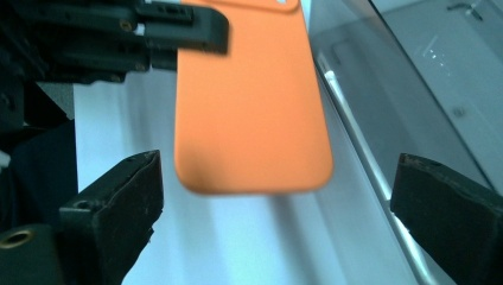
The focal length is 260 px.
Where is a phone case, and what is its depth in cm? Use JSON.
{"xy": [249, 107], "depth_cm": 12.1}
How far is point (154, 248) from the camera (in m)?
0.18
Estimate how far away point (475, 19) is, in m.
0.22
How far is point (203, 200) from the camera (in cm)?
19.1
